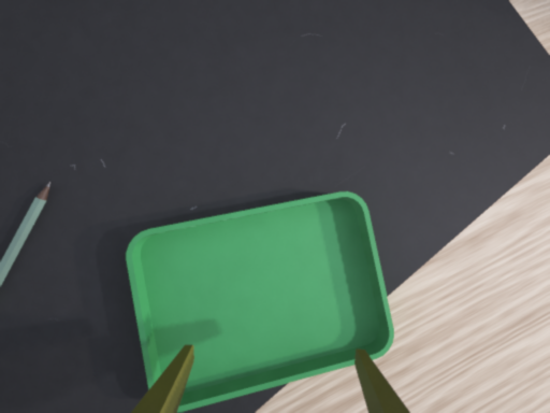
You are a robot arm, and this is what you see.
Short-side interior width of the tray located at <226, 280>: 0.115 metres
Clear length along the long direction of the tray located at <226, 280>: 0.166 metres
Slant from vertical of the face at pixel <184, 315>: 90°
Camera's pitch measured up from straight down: 7°
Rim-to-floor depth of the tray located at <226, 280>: 0.015 metres
